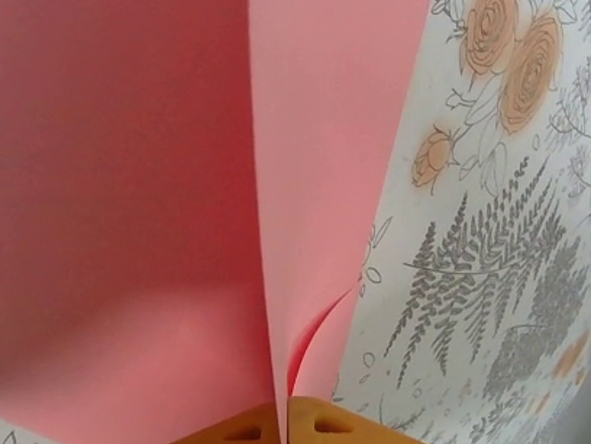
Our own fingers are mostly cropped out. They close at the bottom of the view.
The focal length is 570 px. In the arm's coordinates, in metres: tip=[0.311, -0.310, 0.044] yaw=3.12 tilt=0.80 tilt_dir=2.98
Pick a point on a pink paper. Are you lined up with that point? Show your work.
Pink paper: at (139, 158)
Where the gripper would land if lowered vertically: (176, 339)
Error right in the picture ≈ -0.001 m
Error up in the picture ≈ 0.040 m
Picture right, in the arm's axes = (cos(yaw), sin(yaw)) = (cos(3.12), sin(3.12)) = (-1.000, 0.022)
Picture up, in the arm's axes = (-sin(yaw), cos(yaw)) = (-0.022, -1.000)
Move = error right × picture right + error up × picture up = -0.001 × (-1.000, 0.022) + 0.040 × (-0.022, -1.000) = (0.000, -0.040) m
Goal = tip + move = (0.311, -0.310) + (0.000, -0.040) = (0.311, -0.350) m
Distance to move = √(0.000² + (-0.040)²) = 0.040 m
Lined up (within 0.02 m)? 0.040 ≥ 0.02, so no
